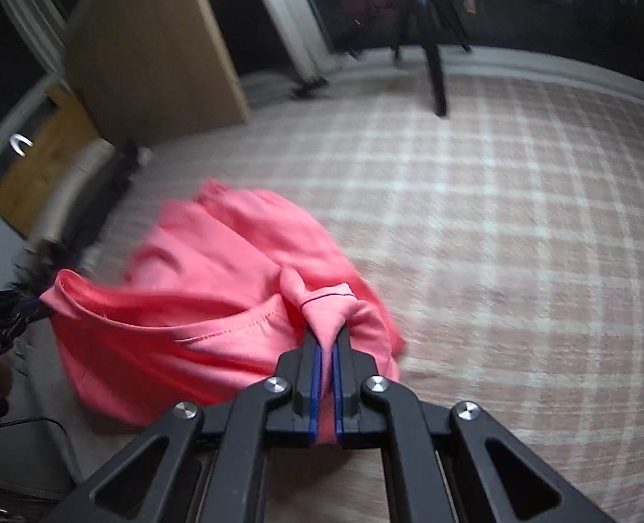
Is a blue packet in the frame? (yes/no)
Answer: No
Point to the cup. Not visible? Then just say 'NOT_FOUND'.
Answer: NOT_FOUND
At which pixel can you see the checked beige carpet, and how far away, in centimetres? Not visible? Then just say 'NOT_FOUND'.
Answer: column 517, row 228, 23cm
